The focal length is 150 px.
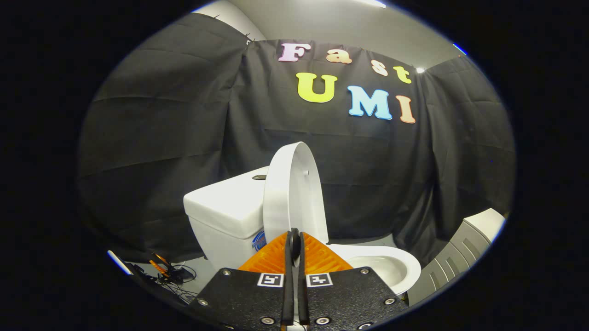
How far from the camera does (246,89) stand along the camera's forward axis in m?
0.92

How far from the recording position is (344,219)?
103.7 centimetres

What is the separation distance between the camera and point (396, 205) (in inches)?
40.80

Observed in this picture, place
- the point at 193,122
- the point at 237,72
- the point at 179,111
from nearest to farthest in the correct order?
the point at 179,111 → the point at 193,122 → the point at 237,72

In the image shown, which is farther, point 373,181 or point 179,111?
point 373,181

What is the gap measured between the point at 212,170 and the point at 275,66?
105.9 cm

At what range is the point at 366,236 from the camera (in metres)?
1.06

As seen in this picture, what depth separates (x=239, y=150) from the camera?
36.95 inches

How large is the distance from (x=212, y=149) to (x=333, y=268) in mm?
972

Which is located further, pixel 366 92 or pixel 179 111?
pixel 366 92

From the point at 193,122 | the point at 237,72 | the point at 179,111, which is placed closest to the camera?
the point at 179,111

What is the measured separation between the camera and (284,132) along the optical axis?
999 mm

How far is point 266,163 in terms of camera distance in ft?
3.31

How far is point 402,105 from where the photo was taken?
98.2cm

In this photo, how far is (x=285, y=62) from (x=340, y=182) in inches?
48.80

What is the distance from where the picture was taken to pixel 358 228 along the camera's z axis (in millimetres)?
1047

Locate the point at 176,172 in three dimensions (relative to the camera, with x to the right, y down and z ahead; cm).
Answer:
(-64.1, 0.3, 60.1)

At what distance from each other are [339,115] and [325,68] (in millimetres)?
553

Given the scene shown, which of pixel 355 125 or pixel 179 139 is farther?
pixel 355 125

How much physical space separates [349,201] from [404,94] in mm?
1261

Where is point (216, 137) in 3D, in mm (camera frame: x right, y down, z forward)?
(-535, -258, 857)

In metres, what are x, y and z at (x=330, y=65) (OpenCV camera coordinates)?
(0.273, -1.070, 0.991)

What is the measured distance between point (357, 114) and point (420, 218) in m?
1.09
